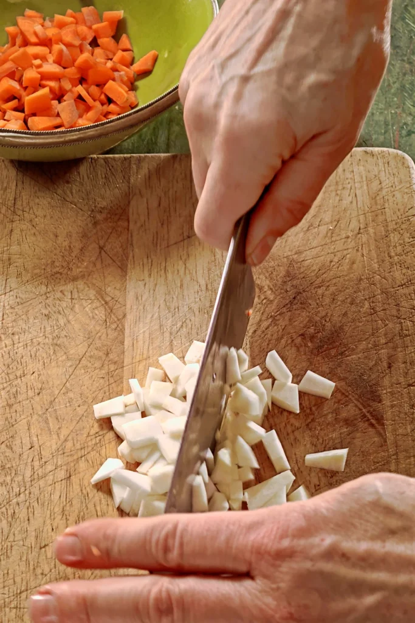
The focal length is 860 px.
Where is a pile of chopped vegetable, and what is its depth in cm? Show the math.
Pixel: (234, 436)
Opposite edges: (98, 469), (330, 396)
Span in pixels = sqrt((330 - 98)**2 + (469 - 396)**2) = 243 px
Real span ~ 10.2 cm
Distance = focal length * real span / span in pixels = 860 * 10.2 / 243 = 36.1 cm
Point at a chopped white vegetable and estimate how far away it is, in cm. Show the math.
Pixel: (267, 490)
Opposite edges: (248, 502), (291, 474)
Span in pixels = sqrt((291 - 248)**2 + (502 - 474)**2) = 51 px
Real span ~ 2.2 cm
Distance = focal length * real span / span in pixels = 860 * 2.2 / 51 = 37.1 cm
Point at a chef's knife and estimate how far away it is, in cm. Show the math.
Pixel: (215, 370)
Opposite edges: (178, 512), (248, 215)
Span in pixels = sqrt((248 - 178)**2 + (512 - 215)**2) = 305 px
Real span ~ 12.0 cm
Distance = focal length * real span / span in pixels = 860 * 12.0 / 305 = 33.8 cm
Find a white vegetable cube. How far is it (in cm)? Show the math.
Pixel: (329, 460)
Opposite edges: (305, 461), (346, 459)
Span in pixels = sqrt((346 - 305)**2 + (461 - 459)**2) = 41 px
Real span ~ 1.7 cm
Distance = focal length * real span / span in pixels = 860 * 1.7 / 41 = 35.7 cm
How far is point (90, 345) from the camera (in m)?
0.39
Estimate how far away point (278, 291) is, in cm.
40.1
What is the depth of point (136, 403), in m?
0.38
